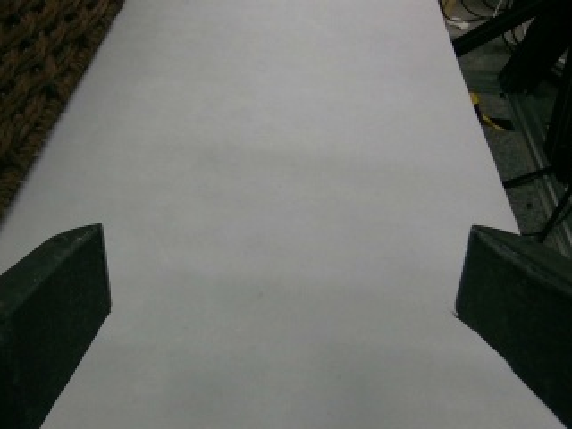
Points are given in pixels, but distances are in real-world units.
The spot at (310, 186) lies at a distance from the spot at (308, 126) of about 1.4 in.
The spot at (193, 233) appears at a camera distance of 5.7 in.
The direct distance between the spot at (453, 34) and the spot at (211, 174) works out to 59.2 in.
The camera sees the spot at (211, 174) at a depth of 6.4 in.
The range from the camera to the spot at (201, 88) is 7.6 in.
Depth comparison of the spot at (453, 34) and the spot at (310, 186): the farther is the spot at (453, 34).
